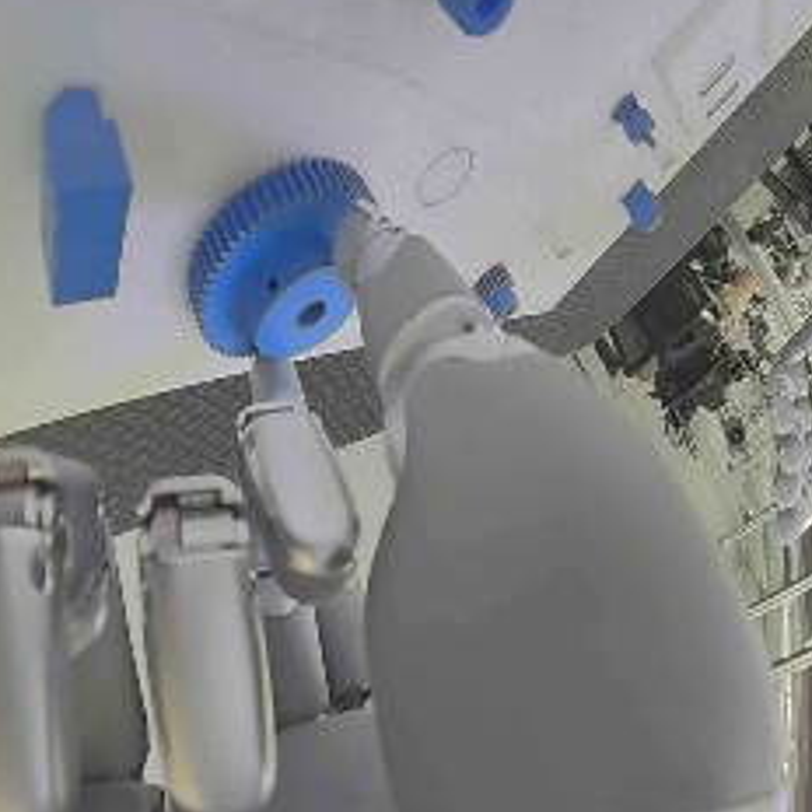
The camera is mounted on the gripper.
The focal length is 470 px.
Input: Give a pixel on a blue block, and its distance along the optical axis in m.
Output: [89, 194], 0.06 meters
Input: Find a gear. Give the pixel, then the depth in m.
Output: [278, 264], 0.12 meters
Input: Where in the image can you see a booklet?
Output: Not in this picture.
